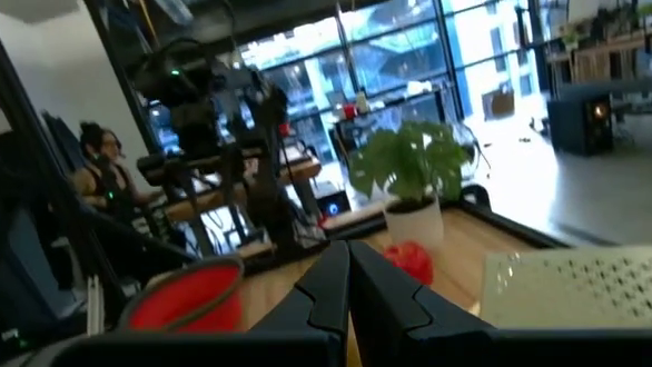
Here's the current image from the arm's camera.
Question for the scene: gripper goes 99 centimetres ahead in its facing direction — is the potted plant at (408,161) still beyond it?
No.
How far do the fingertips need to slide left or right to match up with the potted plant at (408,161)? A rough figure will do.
Right by 12 centimetres.
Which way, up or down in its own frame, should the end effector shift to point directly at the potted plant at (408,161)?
Down.
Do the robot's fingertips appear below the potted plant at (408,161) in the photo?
Yes.
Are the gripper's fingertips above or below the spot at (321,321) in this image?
Above.
